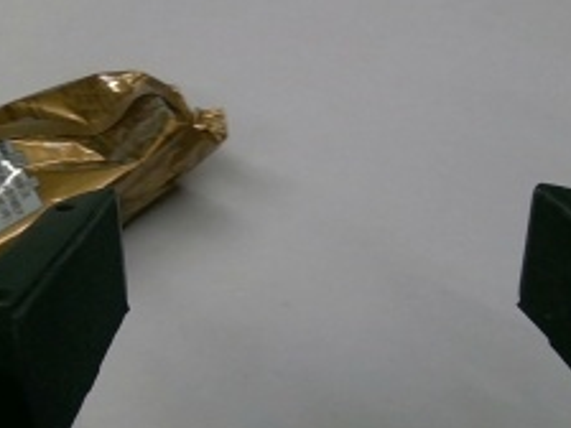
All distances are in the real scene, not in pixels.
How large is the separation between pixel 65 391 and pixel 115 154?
4.40 inches

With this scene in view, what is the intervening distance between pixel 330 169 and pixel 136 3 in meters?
0.17

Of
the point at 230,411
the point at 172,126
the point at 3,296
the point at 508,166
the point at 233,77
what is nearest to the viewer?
the point at 3,296

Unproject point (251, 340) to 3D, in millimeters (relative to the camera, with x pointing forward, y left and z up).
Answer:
(163, 10, -36)

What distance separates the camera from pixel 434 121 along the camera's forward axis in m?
0.23

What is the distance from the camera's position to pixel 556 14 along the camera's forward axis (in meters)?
0.29

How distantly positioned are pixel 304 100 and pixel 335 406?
0.14 m

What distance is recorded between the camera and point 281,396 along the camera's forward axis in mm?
152

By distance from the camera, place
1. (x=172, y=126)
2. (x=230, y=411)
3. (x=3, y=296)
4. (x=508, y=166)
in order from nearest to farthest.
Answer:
(x=3, y=296)
(x=230, y=411)
(x=172, y=126)
(x=508, y=166)

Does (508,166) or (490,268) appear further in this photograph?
(508,166)

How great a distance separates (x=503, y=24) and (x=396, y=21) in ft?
0.18

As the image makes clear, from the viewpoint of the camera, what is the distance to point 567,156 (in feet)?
0.71

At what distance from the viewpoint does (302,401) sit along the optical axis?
151 mm

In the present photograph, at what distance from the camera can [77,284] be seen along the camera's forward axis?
78mm

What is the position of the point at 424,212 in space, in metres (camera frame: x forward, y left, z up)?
(0.196, -0.049, 0.001)

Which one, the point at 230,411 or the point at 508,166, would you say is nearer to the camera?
the point at 230,411

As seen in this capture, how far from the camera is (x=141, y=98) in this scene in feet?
0.62

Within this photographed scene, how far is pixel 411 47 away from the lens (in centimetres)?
27.0

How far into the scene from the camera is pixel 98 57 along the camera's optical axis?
263 millimetres

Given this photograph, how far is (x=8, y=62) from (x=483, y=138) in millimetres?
220

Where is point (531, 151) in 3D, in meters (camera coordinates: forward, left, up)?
(0.218, -0.097, 0.025)

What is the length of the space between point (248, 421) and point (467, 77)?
183 mm

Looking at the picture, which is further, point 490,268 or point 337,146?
point 337,146
